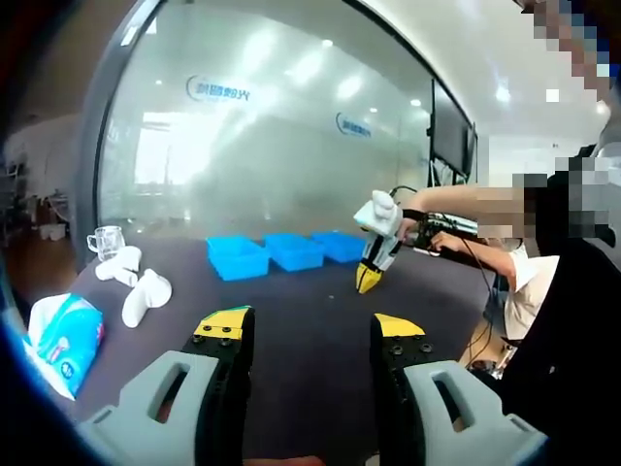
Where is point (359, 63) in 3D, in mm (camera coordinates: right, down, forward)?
(241, -886, 847)

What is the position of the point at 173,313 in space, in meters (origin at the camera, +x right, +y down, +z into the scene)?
(-0.228, 0.140, 0.248)

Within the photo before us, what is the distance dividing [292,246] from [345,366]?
0.461m

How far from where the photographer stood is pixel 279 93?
0.671m

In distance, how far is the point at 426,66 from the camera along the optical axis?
126.8 centimetres

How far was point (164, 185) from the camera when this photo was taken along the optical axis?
20.49 inches

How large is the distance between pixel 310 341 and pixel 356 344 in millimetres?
66

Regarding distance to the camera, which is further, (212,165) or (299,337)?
(212,165)

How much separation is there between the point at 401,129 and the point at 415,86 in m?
0.515

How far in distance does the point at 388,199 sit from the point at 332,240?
39.7 cm

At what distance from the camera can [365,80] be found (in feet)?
2.936

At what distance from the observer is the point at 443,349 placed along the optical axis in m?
0.216

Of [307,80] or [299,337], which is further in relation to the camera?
[307,80]

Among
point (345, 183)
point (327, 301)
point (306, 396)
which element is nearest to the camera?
point (306, 396)

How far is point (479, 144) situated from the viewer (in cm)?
226.9

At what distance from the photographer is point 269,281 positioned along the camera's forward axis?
16.86 inches

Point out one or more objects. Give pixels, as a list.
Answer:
- clear cup (106, 240)
- tissue pack (66, 335)

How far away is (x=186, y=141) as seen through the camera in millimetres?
530
